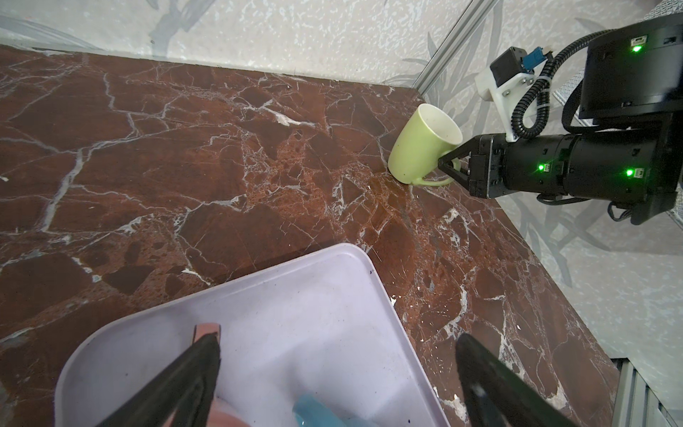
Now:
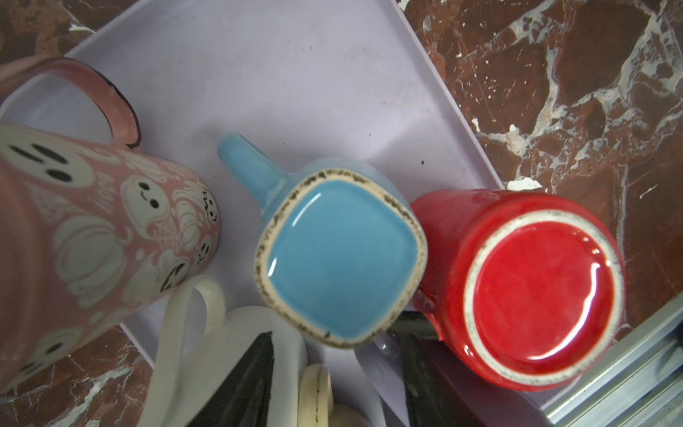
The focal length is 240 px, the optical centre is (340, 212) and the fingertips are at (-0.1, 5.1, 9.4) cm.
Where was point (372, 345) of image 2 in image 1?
out of view
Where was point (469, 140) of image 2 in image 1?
[436, 405]
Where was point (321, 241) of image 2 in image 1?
out of view
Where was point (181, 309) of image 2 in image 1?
out of view
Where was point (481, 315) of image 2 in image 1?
out of view
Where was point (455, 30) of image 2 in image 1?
[418, 324]
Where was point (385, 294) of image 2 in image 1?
out of view
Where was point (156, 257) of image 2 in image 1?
out of view
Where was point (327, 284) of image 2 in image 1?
out of view
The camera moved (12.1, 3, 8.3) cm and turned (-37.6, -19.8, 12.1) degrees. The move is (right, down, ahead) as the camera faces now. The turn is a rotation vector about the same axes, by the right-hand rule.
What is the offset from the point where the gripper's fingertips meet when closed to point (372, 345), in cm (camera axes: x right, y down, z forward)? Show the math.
Match in image 1: out of view, so can't triangulate
Depth by eye: about 13.8 cm
Right of the camera: about 1.9 cm
Down from the camera: about 7.2 cm
Offset = (right, down, depth) - fingertips = (1.9, 7.2, 13.8) - (-0.1, 5.1, 9.4) = (2.0, 2.1, 4.4) cm
If I closed now, would that point be between the fingertips? no
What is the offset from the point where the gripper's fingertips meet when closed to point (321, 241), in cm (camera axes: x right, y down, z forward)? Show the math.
Match in image 1: out of view, so can't triangulate
Depth by eye: about 7.6 cm
Right of the camera = (x - centre x) * depth / focal length = (321 - 340) * 7.6 / 240 = -0.6 cm
Down from the camera = (y - centre y) * depth / focal length = (241 - 212) * 7.6 / 240 = 0.9 cm
Offset = (right, down, depth) - fingertips = (-0.6, 0.9, 7.6) - (-0.1, 5.1, 9.4) = (-0.5, -4.2, -1.8) cm
If I closed now, would that point be between the fingertips? no
